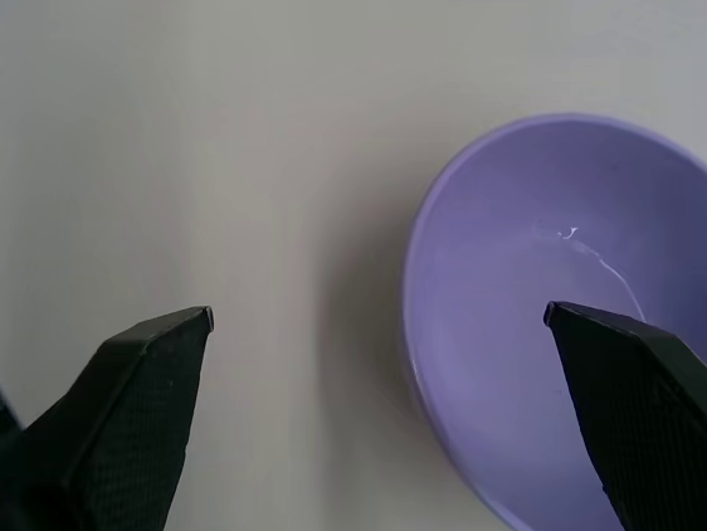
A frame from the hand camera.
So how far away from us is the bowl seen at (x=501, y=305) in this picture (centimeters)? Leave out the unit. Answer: 18.5
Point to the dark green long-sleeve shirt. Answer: No dark green long-sleeve shirt in view.
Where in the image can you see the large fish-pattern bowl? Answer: Not in view.
